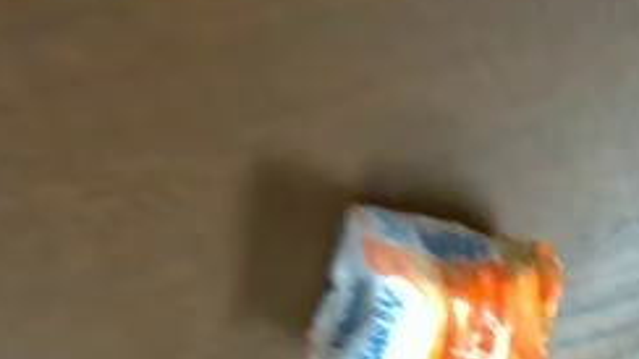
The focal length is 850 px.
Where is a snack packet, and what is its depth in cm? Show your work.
Location: (436, 313)
Endpoints: (327, 295), (549, 331)
Span in the image = sqrt((549 - 327)^2 + (331 - 295)^2) = 225 px
Physical span ≈ 6.7 cm
Depth = focal length * physical span / span in the image = 850 * 6.7 / 225 = 25.3 cm
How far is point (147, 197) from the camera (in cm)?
24.7
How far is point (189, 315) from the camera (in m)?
0.261
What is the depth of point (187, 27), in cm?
23.4
